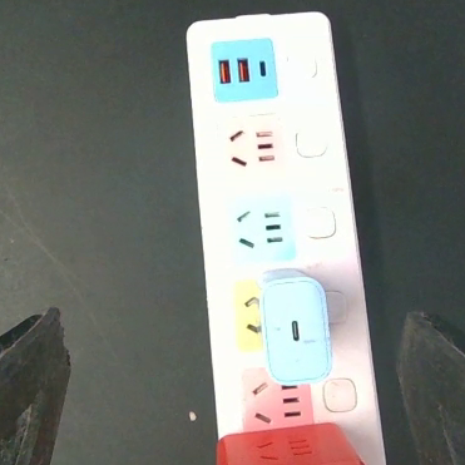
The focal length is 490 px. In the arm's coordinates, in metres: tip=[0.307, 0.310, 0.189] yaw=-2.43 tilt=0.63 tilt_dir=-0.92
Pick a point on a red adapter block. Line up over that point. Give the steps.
Red adapter block: at (316, 445)
Going straight down, the gripper lands at: (219, 288)
Gap right in the picture: about 0.041 m
Gap up in the picture: about -0.066 m
Picture right, in the arm's axes = (cos(yaw), sin(yaw)) = (cos(-2.43), sin(-2.43)) = (-0.757, -0.653)
Picture up, in the arm's axes = (-sin(yaw), cos(yaw)) = (0.653, -0.757)
Move = gap right * picture right + gap up * picture up = 0.041 * (-0.757, -0.653) + (-0.066) * (0.653, -0.757) = (-0.074, 0.023) m
Goal = tip + move = (0.307, 0.310) + (-0.074, 0.023) = (0.233, 0.333) m
Distance to move = sqrt((-0.074)^2 + 0.023^2) = 0.077 m
Already lined up (within 0.02 m)? 0.077 >= 0.02, so no
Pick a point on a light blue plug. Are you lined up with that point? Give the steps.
Light blue plug: at (293, 297)
Going straight down, the gripper lands at: (219, 288)
Gap right in the picture: about 0.029 m
Gap up in the picture: about -0.001 m
Picture right, in the arm's axes = (cos(yaw), sin(yaw)) = (cos(-2.43), sin(-2.43)) = (-0.757, -0.653)
Picture up, in the arm's axes = (-sin(yaw), cos(yaw)) = (0.653, -0.757)
Move = gap right * picture right + gap up * picture up = 0.029 * (-0.757, -0.653) + (-0.001) * (0.653, -0.757) = (-0.023, -0.018) m
Goal = tip + move = (0.307, 0.310) + (-0.023, -0.018) = (0.284, 0.292) m
Distance to move = sqrt((-0.023)^2 + (-0.018)^2) = 0.029 m
Lined up (within 0.02 m)? 0.029 >= 0.02, so no
